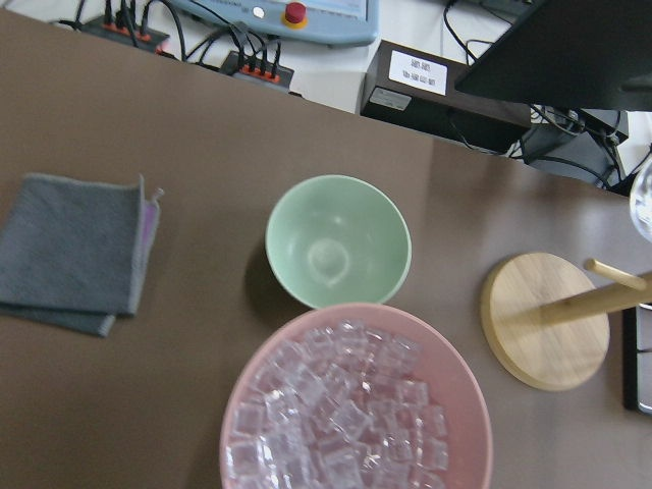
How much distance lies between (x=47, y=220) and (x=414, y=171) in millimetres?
370

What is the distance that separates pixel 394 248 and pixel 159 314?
0.730 ft

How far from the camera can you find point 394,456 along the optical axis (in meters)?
0.38

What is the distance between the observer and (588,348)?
497 mm

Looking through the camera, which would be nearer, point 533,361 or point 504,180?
point 533,361

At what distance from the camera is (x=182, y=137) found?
48.2 centimetres

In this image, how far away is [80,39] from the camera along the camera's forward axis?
49.3 centimetres

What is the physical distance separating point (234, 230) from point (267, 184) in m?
0.06

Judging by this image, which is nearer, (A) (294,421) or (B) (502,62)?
(A) (294,421)

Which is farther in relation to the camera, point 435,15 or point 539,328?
point 435,15

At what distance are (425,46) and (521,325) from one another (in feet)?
1.59

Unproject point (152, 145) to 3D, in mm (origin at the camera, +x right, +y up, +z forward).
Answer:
(-175, 98, 472)

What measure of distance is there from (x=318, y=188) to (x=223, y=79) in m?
0.18

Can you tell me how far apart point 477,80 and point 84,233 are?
443 mm

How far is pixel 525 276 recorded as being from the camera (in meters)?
0.51

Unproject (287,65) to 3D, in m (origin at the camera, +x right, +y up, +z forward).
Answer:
(-0.056, 0.251, 0.666)

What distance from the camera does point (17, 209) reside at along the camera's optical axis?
0.41 meters

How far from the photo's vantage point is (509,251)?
0.53m

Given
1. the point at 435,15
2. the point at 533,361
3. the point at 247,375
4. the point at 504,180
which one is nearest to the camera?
the point at 247,375

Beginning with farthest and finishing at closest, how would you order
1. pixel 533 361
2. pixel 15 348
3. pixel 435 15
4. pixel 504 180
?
pixel 435 15
pixel 504 180
pixel 533 361
pixel 15 348

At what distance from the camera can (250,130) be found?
503mm

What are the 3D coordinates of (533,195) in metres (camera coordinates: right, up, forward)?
(0.246, 0.057, 0.562)

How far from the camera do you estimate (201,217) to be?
0.46 meters
